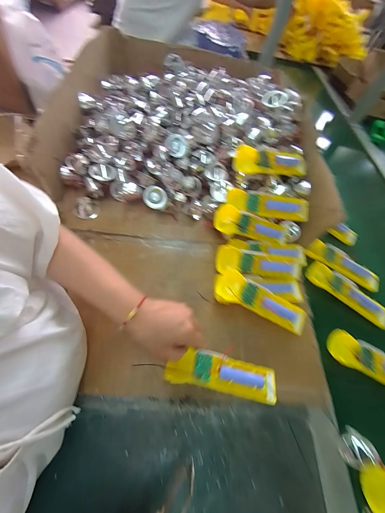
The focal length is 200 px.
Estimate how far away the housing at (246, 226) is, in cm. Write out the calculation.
Endpoints: (215, 212), (288, 242)
Real size ≈ 15.8 cm
Size in pixels = √((288 - 215)² + (242 - 212)²) = 79 px
Distance = focal length · real size / size in pixels = 200 · 15.8 / 79 = 40.0 cm
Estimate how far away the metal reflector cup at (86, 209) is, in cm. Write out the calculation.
Endpoints: (74, 208), (98, 208)
Real size ≈ 4.9 cm
Size in pixels = 98 - 74 = 24 px
Distance = focal length · real size / size in pixels = 200 · 4.9 / 24 = 40.8 cm
